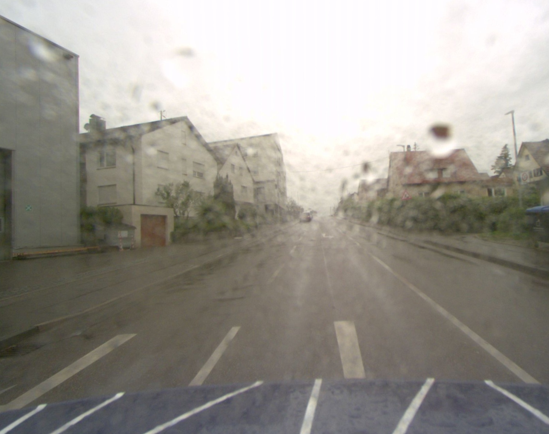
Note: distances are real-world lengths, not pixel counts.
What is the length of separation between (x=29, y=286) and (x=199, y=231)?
1498cm

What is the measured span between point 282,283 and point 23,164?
15343mm

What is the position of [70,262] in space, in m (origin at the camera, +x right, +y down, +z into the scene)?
(-8.04, 1.84, 14.78)

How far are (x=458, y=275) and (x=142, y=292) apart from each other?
765cm

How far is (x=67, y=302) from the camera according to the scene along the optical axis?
7.64 m

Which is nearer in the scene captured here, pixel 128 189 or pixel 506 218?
pixel 506 218

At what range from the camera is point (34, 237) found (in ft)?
57.3

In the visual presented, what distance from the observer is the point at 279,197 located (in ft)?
206

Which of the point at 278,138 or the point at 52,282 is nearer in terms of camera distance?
the point at 52,282

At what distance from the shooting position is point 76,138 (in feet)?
64.4

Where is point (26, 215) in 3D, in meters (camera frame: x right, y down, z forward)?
(-11.28, -0.08, 17.21)

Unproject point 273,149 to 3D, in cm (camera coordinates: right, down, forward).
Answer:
(41, -1215, 5954)

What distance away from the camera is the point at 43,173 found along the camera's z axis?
18004 mm

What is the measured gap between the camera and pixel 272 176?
5952 cm

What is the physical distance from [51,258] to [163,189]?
38.6 ft

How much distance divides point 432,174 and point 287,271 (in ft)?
122

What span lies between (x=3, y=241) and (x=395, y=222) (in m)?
24.2

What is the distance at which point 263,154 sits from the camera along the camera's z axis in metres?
60.3

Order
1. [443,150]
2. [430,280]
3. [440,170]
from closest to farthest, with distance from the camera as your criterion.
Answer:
[430,280], [440,170], [443,150]

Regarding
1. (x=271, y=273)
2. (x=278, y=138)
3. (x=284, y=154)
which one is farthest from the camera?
(x=284, y=154)

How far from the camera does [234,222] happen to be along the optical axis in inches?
1037

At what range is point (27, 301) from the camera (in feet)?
25.5

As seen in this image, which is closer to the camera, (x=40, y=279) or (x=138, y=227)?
(x=40, y=279)
